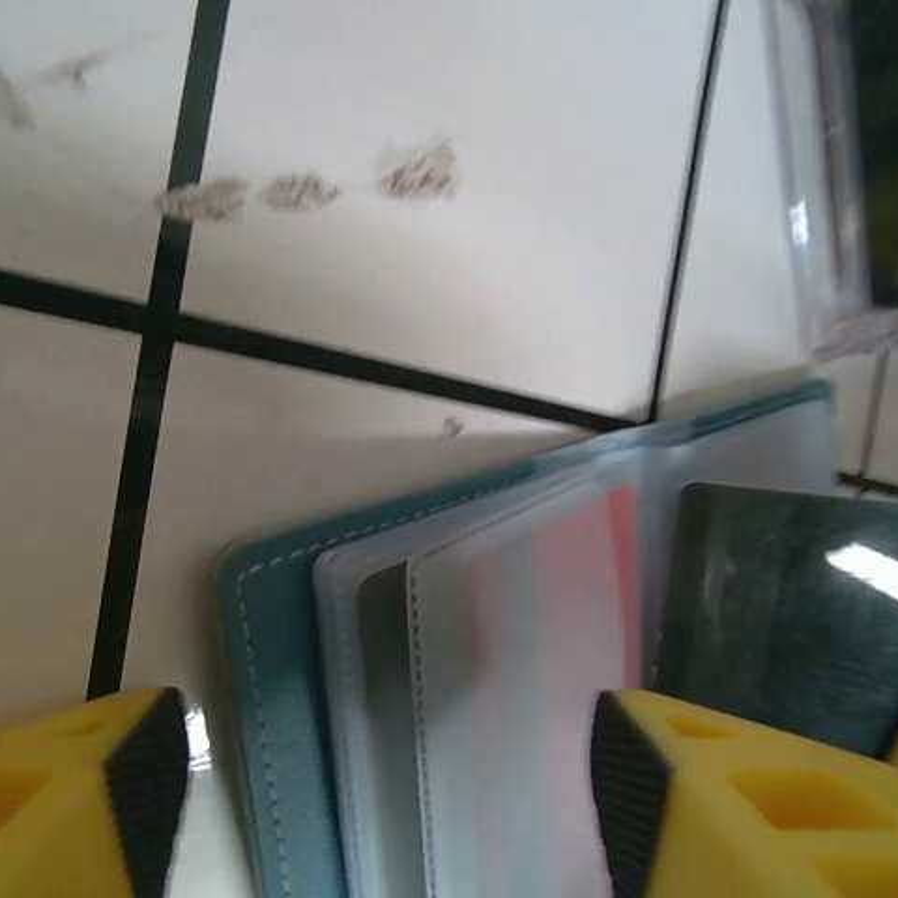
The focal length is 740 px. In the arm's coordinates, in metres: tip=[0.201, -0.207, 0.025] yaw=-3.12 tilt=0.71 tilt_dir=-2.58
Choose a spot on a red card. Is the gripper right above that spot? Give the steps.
Red card: at (607, 580)
Going straight down, the gripper lands at: (351, 698)
Gap right in the picture ≈ 0.050 m
Gap up in the picture ≈ 0.008 m
Picture right, in the arm's axes = (cos(yaw), sin(yaw)) = (cos(-3.12), sin(-3.12)) = (-1.000, -0.022)
Picture up, in the arm's axes = (-sin(yaw), cos(yaw)) = (0.022, -1.000)
Move = gap right × picture right + gap up × picture up = 0.050 × (-1.000, -0.022) + 0.008 × (0.022, -1.000) = (-0.050, -0.009) m
Target = tip + move = (0.201, -0.207) + (-0.050, -0.009) = (0.151, -0.216) m
Length of the move = √((-0.050)² + (-0.009)²) = 0.051 m
Lined up (within 0.02 m)? 0.051 ≥ 0.02, so no
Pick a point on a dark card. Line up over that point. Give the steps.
Dark card: at (794, 618)
Going straight down, the gripper lands at: (351, 698)
Gap right in the picture ≈ 0.078 m
Gap up in the picture ≈ 0.000 m
Picture right, in the arm's axes = (cos(yaw), sin(yaw)) = (cos(-3.12), sin(-3.12)) = (-1.000, -0.022)
Picture up, in the arm's axes = (-sin(yaw), cos(yaw)) = (0.022, -1.000)
Move = gap right × picture right + gap up × picture up = 0.078 × (-1.000, -0.022) + 0.000 × (0.022, -1.000) = (-0.078, -0.002) m
Target = tip + move = (0.201, -0.207) + (-0.078, -0.002) = (0.123, -0.209) m
Length of the move = √((-0.078)² + (-0.002)²) = 0.078 m
Already lined up (within 0.02 m)? 0.078 ≥ 0.02, so no
